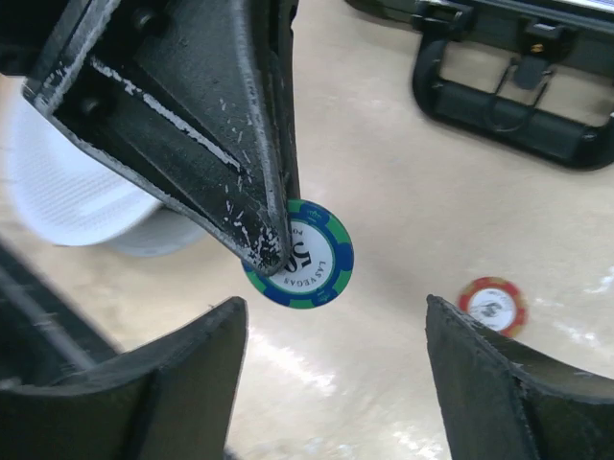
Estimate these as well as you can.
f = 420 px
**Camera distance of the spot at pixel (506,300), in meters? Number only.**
0.242

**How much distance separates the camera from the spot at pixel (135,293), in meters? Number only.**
0.353

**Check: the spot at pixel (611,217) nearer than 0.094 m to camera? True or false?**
false

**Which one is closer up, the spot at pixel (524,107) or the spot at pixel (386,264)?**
spot at pixel (524,107)

